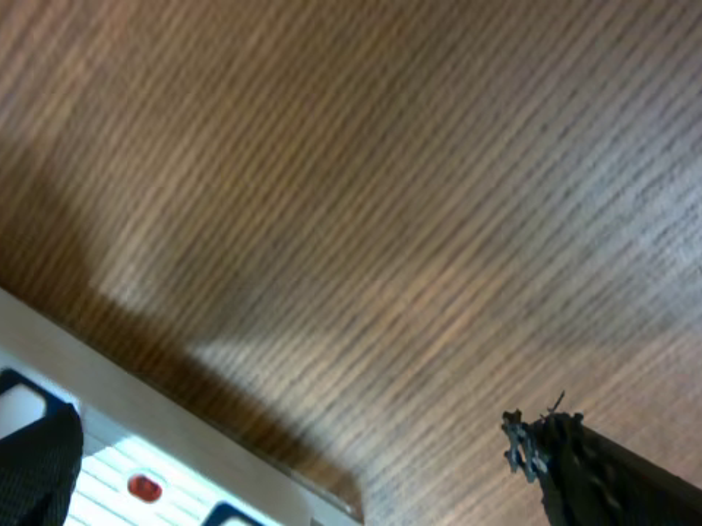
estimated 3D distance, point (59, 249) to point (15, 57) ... 41 mm
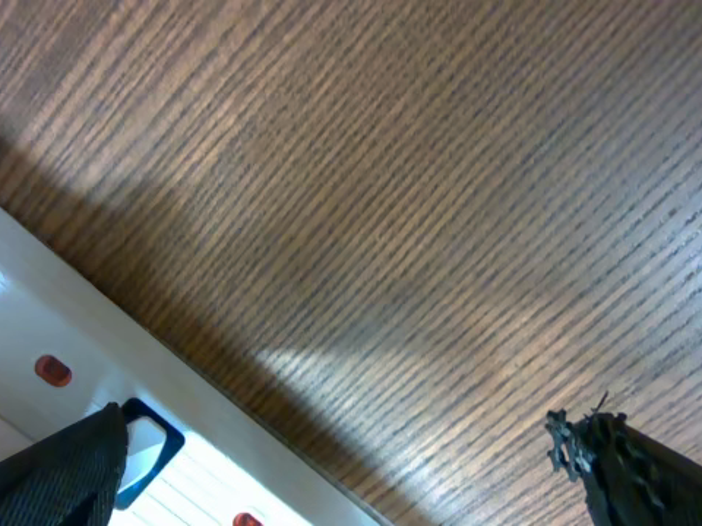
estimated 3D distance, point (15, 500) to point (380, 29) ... 101 mm
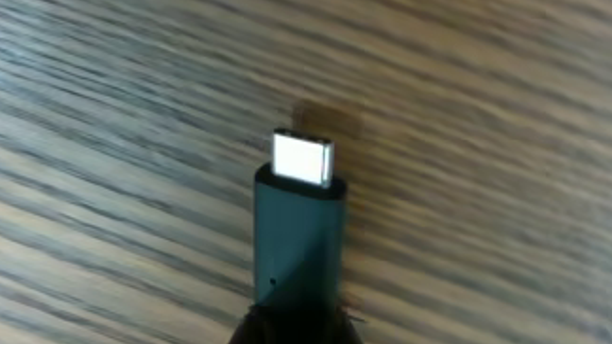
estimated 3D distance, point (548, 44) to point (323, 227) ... 37 mm
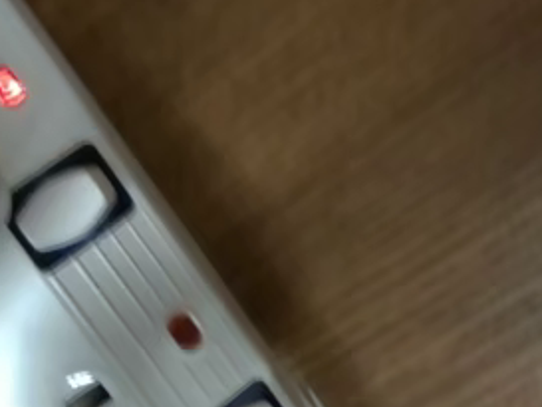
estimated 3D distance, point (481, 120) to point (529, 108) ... 10 mm
